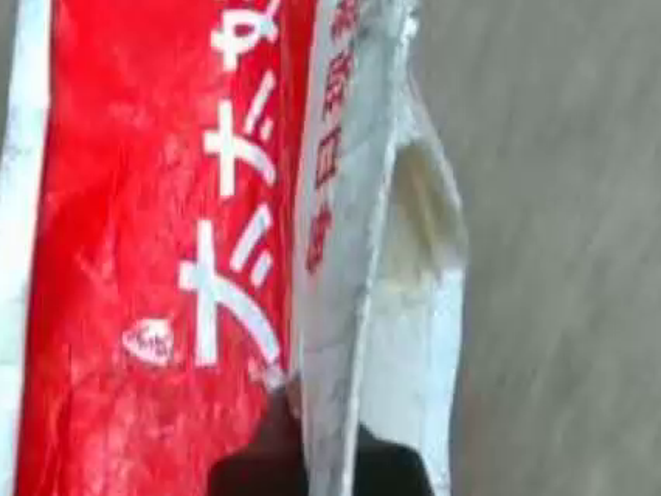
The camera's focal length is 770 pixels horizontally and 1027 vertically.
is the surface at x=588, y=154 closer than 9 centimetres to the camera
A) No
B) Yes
A
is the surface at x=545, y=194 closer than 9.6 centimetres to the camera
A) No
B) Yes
A
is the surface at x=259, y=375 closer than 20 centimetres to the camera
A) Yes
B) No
A
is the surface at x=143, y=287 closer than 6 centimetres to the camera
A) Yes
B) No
B
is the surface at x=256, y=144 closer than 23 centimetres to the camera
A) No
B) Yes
B
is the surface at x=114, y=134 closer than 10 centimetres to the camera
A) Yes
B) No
B
